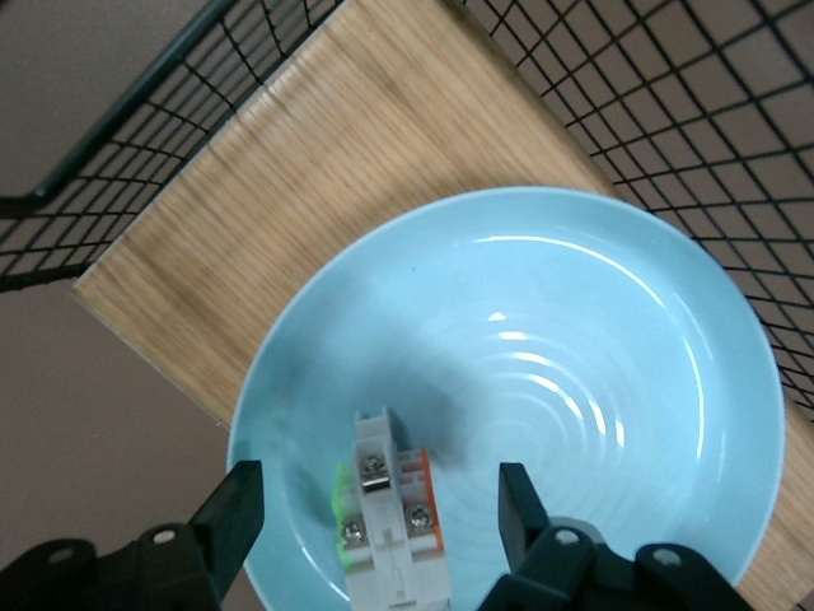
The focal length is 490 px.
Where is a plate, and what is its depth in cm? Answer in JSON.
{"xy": [572, 358], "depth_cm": 17.1}
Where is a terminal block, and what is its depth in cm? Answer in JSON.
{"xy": [388, 522], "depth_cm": 13.8}
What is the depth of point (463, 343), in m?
0.167
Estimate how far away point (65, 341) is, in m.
0.311
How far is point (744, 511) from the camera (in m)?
0.173
